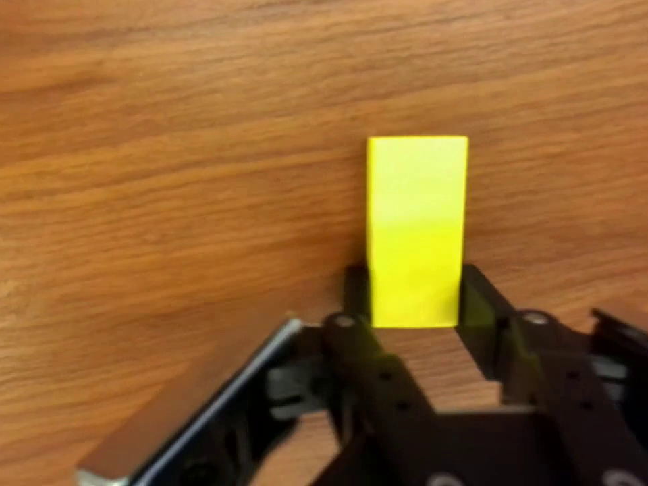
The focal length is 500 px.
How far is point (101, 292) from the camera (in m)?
0.17
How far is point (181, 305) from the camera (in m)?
0.17
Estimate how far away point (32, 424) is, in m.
0.18
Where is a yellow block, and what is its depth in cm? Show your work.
Position in the image: (416, 164)
Endpoints: (417, 137), (417, 327)
Apparent span = 327 - 137 = 190 px
Real span ~ 5.9 cm
Distance = focal length * real span / apparent span = 500 * 5.9 / 190 = 15.5 cm
